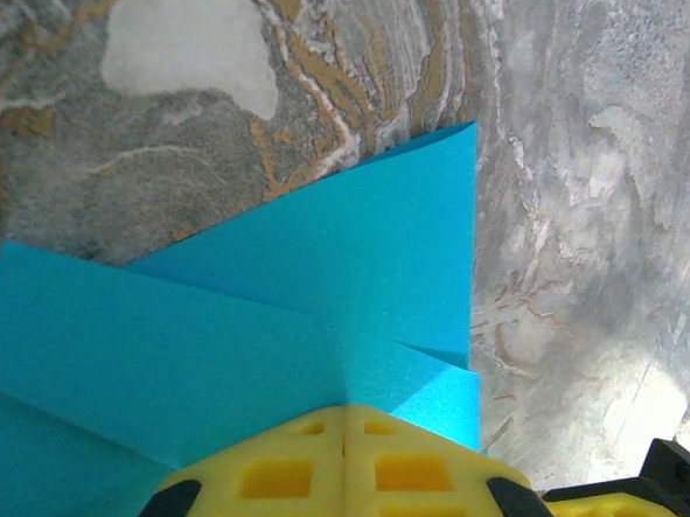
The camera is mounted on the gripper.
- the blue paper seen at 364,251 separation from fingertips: 3.9 centimeters
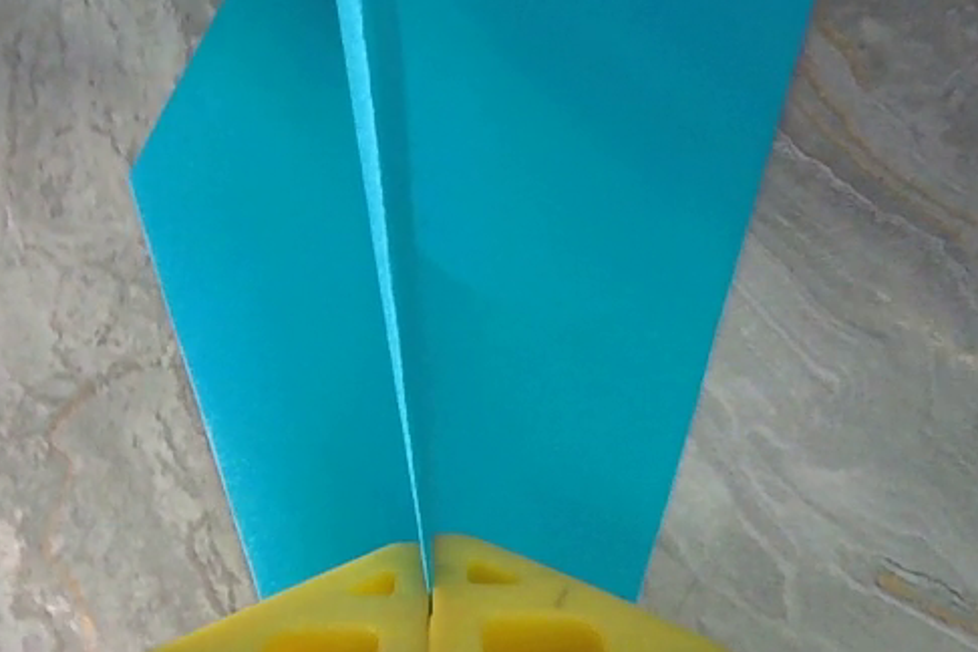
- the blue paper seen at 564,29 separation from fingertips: 9.0 centimeters
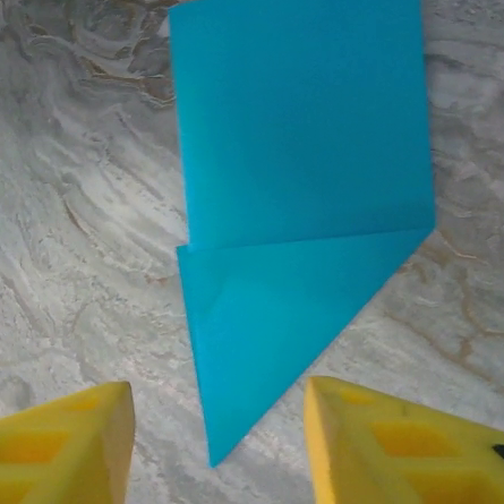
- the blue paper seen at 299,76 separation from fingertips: 13.1 centimeters
